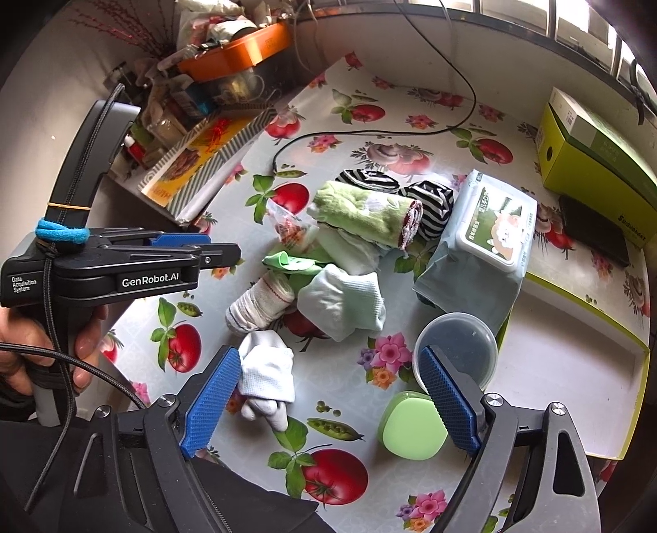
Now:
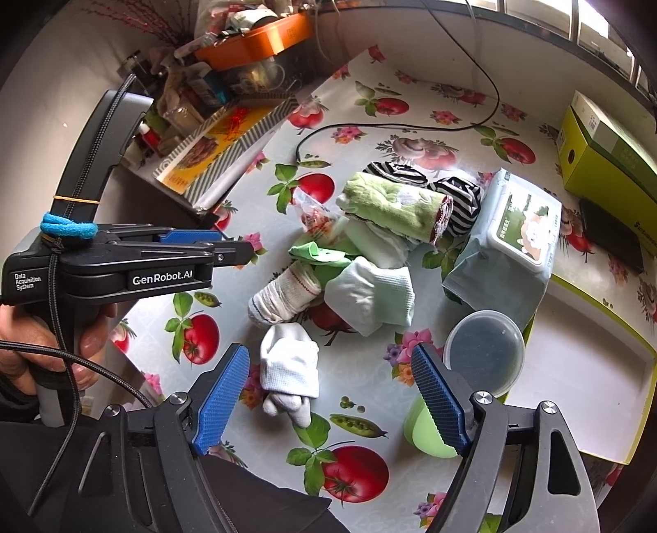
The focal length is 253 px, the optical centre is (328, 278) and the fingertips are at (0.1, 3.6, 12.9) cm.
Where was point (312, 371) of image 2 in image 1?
[286, 377]
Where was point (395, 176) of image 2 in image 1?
[366, 183]
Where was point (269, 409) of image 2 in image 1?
[247, 413]
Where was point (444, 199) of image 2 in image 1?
[411, 204]
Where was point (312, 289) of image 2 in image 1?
[284, 297]
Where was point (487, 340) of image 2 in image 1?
[456, 342]
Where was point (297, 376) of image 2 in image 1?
[272, 381]
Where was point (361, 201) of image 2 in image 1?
[330, 210]
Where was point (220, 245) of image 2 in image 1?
[207, 248]
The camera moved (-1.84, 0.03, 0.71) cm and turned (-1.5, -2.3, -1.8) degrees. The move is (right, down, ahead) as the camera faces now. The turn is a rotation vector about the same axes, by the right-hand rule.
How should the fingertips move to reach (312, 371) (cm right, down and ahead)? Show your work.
Match in image 1: (286, 377)
Lens distortion: too large to triangulate
Depth by eye ≈ 22.4 cm
Right of the camera ≈ -1.5 cm
Down from the camera ≈ 8.7 cm
Offset = (right, down, depth) − fingertips = (-1.5, 8.7, 22.4) − (0.1, 3.6, 12.9) = (-1.6, 5.1, 9.5) cm
If I closed now, would that point be between the fingertips? no
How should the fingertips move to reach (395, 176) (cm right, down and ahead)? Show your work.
Match in image 1: (366, 183)
Lens distortion: too large to triangulate
Depth by eye ≈ 28.0 cm
Right of the camera ≈ 8.2 cm
Down from the camera ≈ -12.3 cm
Offset = (right, down, depth) − fingertips = (8.2, -12.3, 28.0) − (0.1, 3.6, 12.9) = (8.1, -15.9, 15.1) cm
If I closed now, would that point be between the fingertips? no
